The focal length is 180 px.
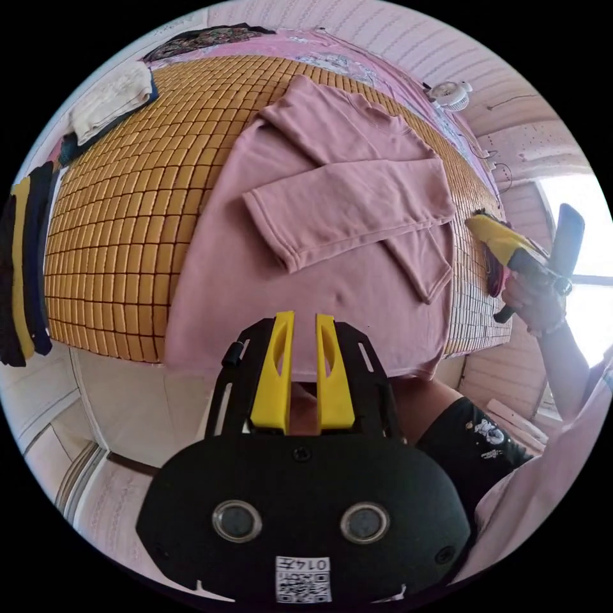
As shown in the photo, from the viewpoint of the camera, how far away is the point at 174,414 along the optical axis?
0.84 m

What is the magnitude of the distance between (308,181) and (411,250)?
11.21 inches

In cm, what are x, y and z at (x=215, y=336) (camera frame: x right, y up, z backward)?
(-14.6, -3.8, -26.1)

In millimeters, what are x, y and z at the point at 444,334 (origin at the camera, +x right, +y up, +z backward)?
(395, -64, -433)

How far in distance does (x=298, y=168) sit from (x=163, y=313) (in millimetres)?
357

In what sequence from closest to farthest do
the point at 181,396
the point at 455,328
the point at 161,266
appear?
the point at 161,266 → the point at 455,328 → the point at 181,396

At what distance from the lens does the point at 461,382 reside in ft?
5.73

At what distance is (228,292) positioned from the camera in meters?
0.26

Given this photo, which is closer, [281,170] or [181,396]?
[281,170]

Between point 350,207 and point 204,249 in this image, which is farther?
point 350,207

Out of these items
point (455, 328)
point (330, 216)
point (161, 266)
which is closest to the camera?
point (161, 266)

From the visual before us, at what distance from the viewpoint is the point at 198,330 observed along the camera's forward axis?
0.25 meters

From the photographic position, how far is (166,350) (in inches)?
8.99

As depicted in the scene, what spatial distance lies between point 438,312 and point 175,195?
660 mm

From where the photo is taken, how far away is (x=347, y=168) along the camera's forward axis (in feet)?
1.04

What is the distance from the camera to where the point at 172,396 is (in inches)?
32.75

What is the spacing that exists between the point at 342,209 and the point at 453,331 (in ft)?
1.70

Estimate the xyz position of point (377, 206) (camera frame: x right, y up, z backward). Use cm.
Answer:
(15.4, 23.6, -34.5)

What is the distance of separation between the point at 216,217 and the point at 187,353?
224mm

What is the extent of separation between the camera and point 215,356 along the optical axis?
263mm

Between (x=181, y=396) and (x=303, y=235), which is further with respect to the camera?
(x=181, y=396)

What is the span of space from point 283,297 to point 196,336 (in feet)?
0.51

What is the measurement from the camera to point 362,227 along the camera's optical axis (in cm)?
33.4
